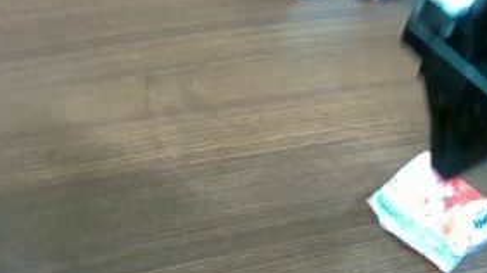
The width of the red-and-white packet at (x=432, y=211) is 7 cm.
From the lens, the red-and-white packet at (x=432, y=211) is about 34 cm away.
